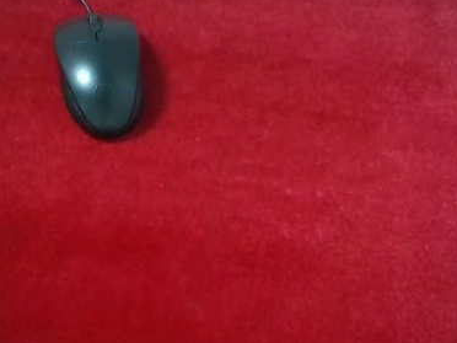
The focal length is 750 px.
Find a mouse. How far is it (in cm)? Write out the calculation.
Position in the image: (98, 47)
Edges: (61, 82), (140, 70)
Size in pixels = sqrt((140 - 61)**2 + (82 - 70)**2) = 80 px
Physical size ~ 5.1 cm
Distance = focal length * physical size / size in pixels = 750 * 5.1 / 80 = 47.8 cm
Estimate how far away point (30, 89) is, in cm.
51.2
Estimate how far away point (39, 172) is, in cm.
46.5
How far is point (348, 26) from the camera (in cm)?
56.9
